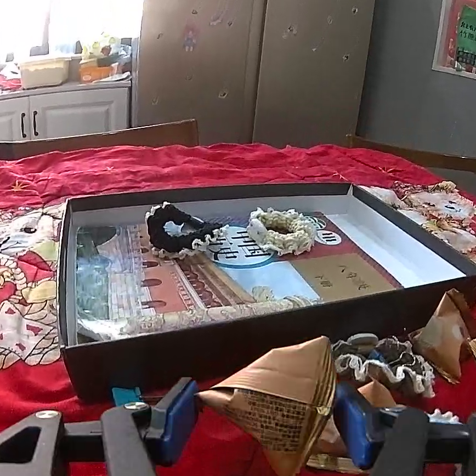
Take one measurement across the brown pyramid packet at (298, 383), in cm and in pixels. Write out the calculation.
Real size ≈ 4.1 cm
Opposite edges: (248, 433), (330, 353)
Size in pixels = √((330 − 248)² + (433 − 353)²) = 115 px
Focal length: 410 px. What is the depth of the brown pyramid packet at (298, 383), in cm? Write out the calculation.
Distance from the camera = focal length × real size / size in pixels = 410 × 4.1 / 115 = 14.6 cm
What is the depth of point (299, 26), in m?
1.315
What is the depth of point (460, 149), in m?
1.206
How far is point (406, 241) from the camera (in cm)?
39.2
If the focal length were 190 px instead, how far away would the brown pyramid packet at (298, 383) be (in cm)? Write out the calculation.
Distance from the camera = focal length × real size / size in pixels = 190 × 4.1 / 115 = 6.8 cm
